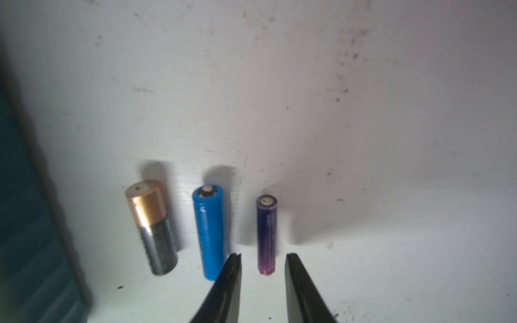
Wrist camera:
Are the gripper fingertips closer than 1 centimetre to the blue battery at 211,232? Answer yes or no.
no
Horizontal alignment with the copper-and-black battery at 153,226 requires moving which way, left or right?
The answer is left.
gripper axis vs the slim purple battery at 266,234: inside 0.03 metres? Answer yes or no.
yes
